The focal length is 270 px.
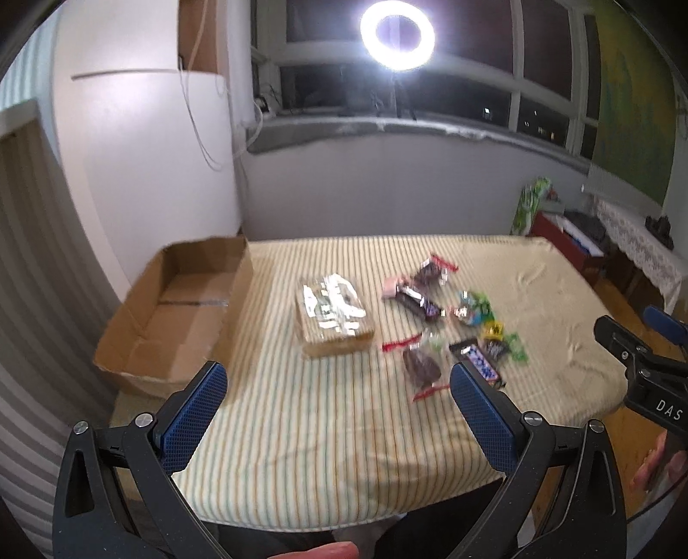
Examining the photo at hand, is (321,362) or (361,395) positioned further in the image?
(321,362)

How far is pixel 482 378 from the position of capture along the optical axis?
0.281 ft

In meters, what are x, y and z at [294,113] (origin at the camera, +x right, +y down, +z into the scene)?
(-0.254, -0.985, 1.266)

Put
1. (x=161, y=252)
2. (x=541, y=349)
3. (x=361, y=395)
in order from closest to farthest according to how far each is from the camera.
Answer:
1. (x=361, y=395)
2. (x=541, y=349)
3. (x=161, y=252)

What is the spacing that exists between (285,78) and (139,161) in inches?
50.47

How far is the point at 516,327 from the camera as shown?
31.0cm

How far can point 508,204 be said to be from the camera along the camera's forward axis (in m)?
0.90

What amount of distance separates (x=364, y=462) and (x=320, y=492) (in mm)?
48

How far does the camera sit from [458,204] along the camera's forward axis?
0.90 metres

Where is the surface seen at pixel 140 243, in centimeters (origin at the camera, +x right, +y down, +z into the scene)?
(-30.7, -6.6, 32.2)

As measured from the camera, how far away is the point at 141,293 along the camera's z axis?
30.9 centimetres

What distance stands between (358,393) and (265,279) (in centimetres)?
23.3

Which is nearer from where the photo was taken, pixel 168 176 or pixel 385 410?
pixel 385 410

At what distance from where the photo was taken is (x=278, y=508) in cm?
16.1

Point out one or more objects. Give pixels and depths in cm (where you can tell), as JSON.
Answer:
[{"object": "white cabinet", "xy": [142, 163], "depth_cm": 30.1}, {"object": "open cardboard box", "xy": [171, 313], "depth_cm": 33.5}, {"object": "clear cookie packet", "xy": [334, 320]}]

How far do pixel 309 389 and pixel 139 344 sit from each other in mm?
250

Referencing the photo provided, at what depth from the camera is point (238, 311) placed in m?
0.33

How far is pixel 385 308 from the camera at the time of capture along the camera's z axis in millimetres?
352
